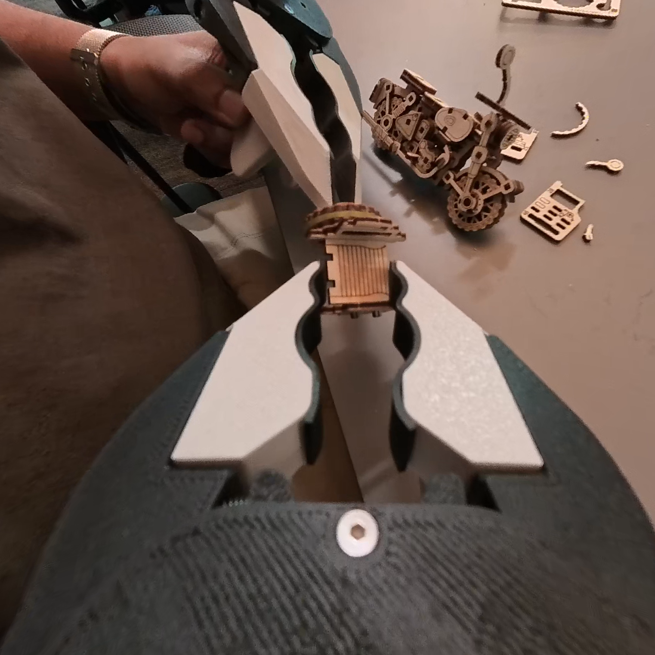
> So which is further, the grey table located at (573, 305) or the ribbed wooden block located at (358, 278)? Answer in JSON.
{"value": "grey table"}
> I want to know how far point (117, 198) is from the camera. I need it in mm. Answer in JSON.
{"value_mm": 219}
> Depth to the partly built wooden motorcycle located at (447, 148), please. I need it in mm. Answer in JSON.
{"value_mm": 186}
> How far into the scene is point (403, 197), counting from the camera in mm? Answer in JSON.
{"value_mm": 223}
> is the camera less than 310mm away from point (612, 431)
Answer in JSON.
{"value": true}
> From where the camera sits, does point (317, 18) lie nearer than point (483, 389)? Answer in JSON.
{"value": false}
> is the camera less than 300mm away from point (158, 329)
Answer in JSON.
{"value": true}
